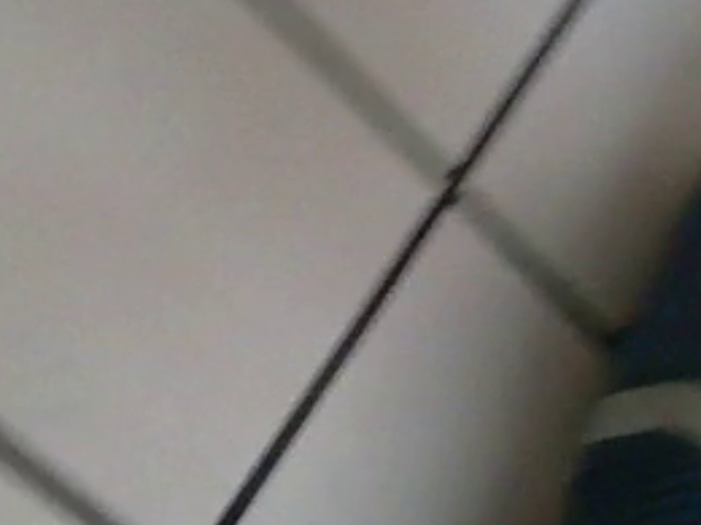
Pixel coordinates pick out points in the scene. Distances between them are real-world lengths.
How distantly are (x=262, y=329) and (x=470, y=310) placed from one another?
4.9 centimetres

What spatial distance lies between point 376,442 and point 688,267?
0.07 metres

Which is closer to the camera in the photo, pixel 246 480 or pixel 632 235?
pixel 246 480

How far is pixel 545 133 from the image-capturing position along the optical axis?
0.25m

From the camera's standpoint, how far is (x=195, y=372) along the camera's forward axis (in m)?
0.20

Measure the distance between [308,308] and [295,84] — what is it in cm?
4.5

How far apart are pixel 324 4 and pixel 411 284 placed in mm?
60

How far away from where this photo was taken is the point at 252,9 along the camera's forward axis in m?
0.21

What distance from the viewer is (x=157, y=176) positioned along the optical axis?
197 mm

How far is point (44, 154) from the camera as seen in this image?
0.19 metres

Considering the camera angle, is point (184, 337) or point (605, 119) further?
point (605, 119)

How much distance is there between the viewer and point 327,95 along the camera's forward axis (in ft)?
0.71

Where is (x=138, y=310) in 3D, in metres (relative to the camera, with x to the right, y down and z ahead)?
(-0.039, 0.009, 0.192)

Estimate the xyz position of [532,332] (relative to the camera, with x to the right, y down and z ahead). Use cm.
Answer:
(4.0, 1.5, 23.8)

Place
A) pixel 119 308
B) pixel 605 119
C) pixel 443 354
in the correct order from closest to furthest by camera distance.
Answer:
pixel 119 308, pixel 443 354, pixel 605 119

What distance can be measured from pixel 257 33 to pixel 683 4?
12.0cm

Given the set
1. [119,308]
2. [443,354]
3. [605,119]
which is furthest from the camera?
[605,119]

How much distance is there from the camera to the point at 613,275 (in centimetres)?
25.2

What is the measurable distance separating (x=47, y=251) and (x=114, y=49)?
1.58 inches

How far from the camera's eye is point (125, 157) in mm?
194

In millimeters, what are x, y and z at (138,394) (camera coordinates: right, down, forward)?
(-39, 24, 191)

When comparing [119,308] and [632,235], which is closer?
[119,308]

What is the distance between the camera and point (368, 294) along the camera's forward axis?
0.714ft
